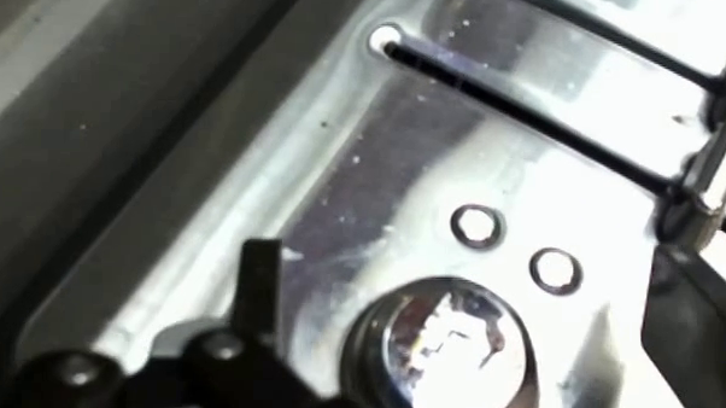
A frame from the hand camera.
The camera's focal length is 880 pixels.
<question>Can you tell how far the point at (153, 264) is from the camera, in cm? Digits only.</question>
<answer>19.5</answer>
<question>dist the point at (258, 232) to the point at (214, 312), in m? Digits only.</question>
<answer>0.021</answer>
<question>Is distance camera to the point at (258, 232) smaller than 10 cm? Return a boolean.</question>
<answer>False</answer>
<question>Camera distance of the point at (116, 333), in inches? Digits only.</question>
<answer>7.4</answer>
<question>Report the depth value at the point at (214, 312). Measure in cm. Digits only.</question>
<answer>18.9</answer>
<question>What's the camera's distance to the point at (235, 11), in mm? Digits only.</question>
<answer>242</answer>
